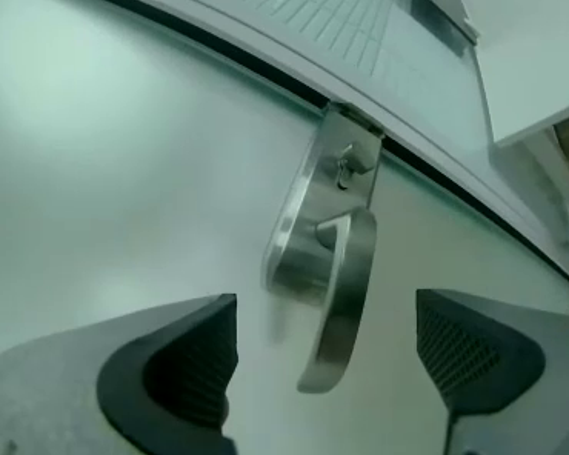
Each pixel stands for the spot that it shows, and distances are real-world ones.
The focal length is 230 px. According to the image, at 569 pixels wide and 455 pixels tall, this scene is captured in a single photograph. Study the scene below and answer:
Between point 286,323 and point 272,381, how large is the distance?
0.048 metres

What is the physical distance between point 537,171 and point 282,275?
70.4 cm

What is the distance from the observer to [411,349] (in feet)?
0.720

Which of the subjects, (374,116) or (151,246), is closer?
(151,246)

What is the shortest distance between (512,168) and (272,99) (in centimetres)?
52.3

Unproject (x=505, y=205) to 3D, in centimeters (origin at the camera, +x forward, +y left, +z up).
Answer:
(26.7, -34.3, 2.1)

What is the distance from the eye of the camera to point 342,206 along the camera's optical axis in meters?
0.192

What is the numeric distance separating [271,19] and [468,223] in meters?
0.379

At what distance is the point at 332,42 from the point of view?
242 millimetres

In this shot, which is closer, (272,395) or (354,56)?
(272,395)

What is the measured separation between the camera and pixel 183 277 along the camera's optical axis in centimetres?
16.6

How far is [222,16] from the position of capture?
0.168 meters

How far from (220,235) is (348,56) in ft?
0.905

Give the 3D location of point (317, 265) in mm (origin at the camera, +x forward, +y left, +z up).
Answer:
(180, -25, -30)

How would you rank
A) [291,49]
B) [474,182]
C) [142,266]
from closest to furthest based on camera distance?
[142,266], [291,49], [474,182]

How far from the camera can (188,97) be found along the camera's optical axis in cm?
18.3

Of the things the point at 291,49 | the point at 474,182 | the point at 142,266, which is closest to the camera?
the point at 142,266

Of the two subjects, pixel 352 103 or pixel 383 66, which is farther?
pixel 383 66

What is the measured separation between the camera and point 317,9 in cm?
24.3

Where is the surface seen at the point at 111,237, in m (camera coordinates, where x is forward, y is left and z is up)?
(0.152, 0.123, -0.011)

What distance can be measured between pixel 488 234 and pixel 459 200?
0.105 meters

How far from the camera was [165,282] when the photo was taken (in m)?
0.161

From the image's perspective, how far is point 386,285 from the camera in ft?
0.728
